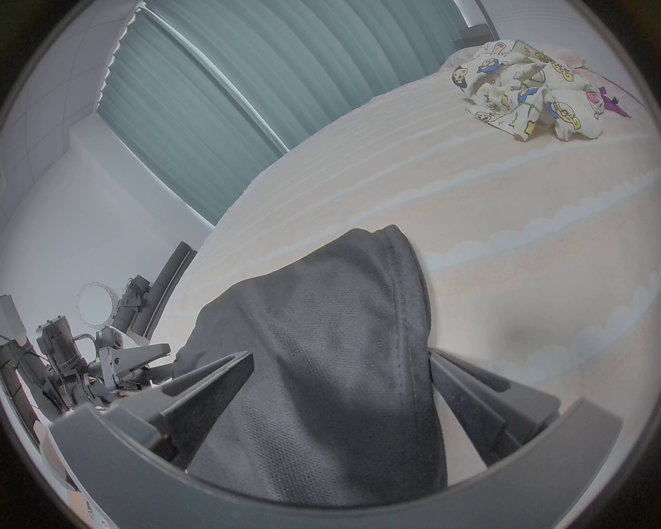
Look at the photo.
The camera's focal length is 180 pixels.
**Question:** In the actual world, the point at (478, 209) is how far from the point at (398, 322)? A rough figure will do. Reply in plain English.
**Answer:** The distance separating the point at (478, 209) and the point at (398, 322) is roughly 0.11 metres.

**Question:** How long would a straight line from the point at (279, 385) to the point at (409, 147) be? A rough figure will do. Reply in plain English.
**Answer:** Between the point at (279, 385) and the point at (409, 147), the distance is 0.31 metres.

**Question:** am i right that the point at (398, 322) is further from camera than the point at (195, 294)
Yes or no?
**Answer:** no

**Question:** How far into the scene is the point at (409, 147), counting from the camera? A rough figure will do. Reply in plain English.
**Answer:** The point at (409, 147) is at a depth of 0.21 metres.

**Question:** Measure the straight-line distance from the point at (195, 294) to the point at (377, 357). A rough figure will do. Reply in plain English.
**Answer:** The direct distance between the point at (195, 294) and the point at (377, 357) works out to 0.50 metres.

